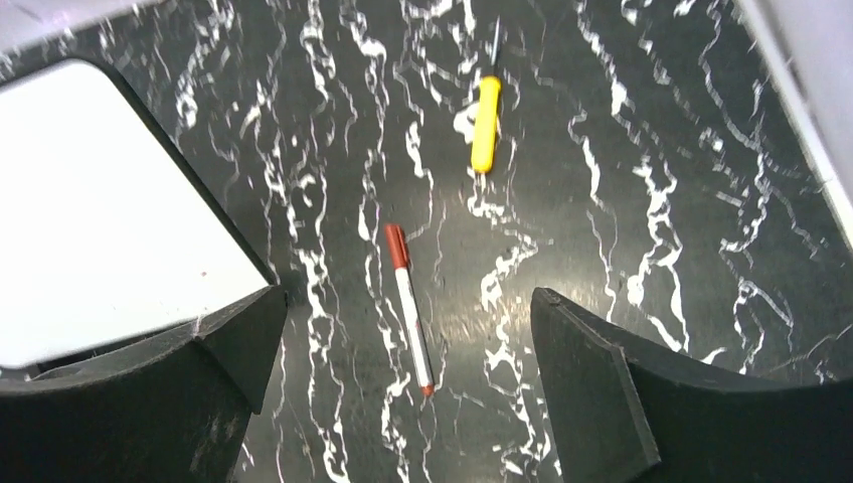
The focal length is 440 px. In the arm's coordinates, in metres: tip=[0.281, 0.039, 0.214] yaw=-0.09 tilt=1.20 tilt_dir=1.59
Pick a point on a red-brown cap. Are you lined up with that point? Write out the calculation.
Red-brown cap: at (395, 236)
Spot straight below the gripper: (484, 345)
Offset right in the image ~ -0.067 m
Offset up in the image ~ 0.090 m
Image right, in the arm's axes = (cos(yaw), sin(yaw)) = (cos(-0.09), sin(-0.09)) = (0.996, -0.090)
Image up, in the arm's axes = (-sin(yaw), cos(yaw)) = (0.090, 0.996)
Move = offset right * image right + offset up * image up = -0.067 * (0.996, -0.090) + 0.090 * (0.090, 0.996) = (-0.059, 0.096) m
Goal = tip + move = (0.281, 0.039) + (-0.059, 0.096) = (0.222, 0.135) m
Distance to move = sqrt((-0.059)**2 + 0.096**2) = 0.113 m
Lined up (within 0.02 m)? 0.113 >= 0.02, so no
